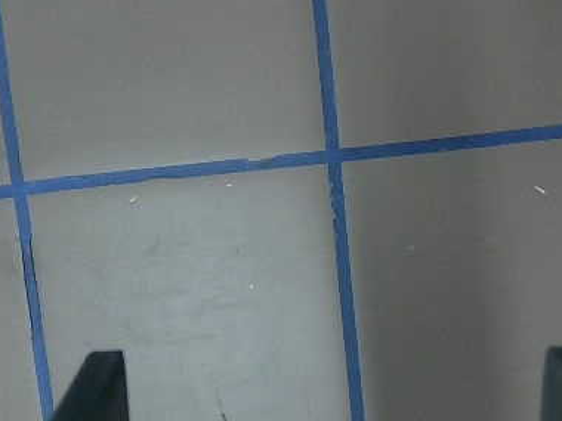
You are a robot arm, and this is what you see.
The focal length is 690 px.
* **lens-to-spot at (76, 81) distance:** 51.4 centimetres.
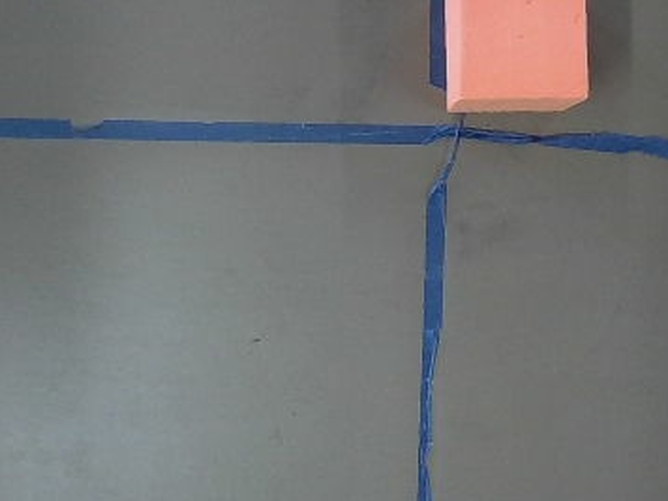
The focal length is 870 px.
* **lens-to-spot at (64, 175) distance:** 46.5 centimetres.
